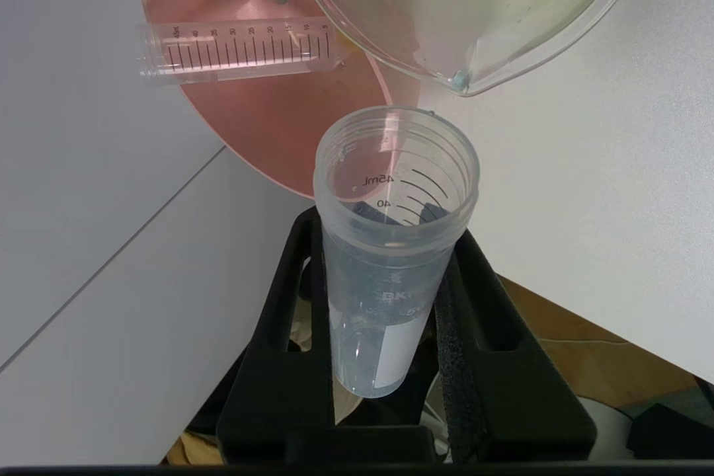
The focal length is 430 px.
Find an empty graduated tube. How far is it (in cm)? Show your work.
Location: (240, 52)
Edge pixels: (141, 54), (347, 46)
Apparent size = √((347 − 141)² + (54 − 46)²) = 206 px
Actual size ≈ 10.7 cm
Distance from the camera = focal length × actual size / apparent size = 430 × 10.7 / 206 = 22.3 cm
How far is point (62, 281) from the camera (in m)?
0.326
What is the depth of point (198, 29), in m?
0.212
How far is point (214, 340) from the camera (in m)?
0.589
